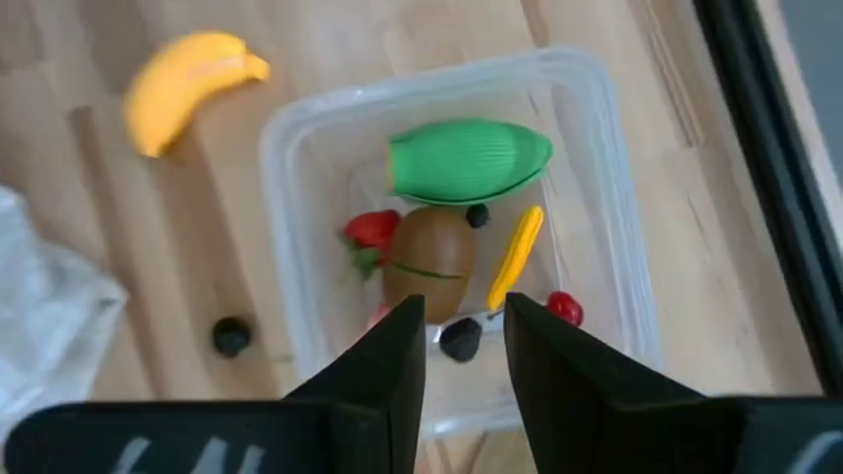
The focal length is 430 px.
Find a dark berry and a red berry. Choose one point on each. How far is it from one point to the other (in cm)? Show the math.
Dark berry: at (461, 335), depth ≈ 24.9 cm
Red berry: at (572, 308), depth ≈ 24.6 cm
Gap in the image plane ≈ 6.5 cm
Depth gap = 24.9 - 24.6 = 0.3 cm
Distance = sqrt(gap in the image plane^2 + depth gap^2) = sqrt(6.5^2 + 0.3^2) = 6.5 cm
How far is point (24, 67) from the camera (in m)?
0.285
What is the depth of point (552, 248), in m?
0.258
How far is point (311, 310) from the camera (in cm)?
27.2
